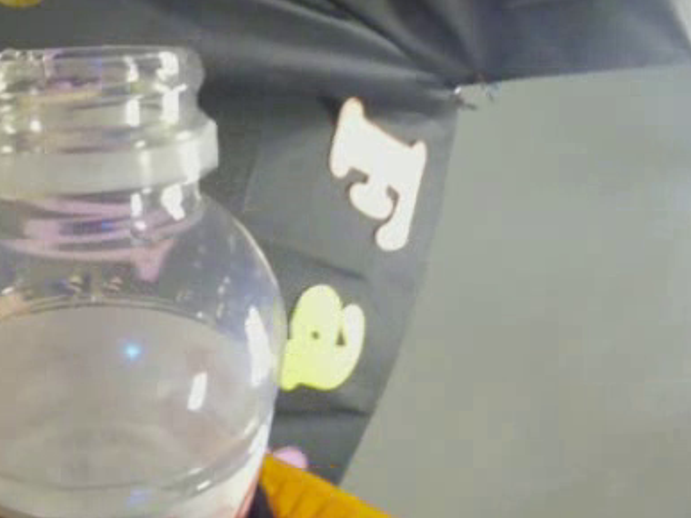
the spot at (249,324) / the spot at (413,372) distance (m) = 1.6
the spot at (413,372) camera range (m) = 1.7
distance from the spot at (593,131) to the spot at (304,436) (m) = 1.2
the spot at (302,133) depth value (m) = 1.2
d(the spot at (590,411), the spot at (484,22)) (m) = 1.1
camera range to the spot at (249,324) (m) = 0.1
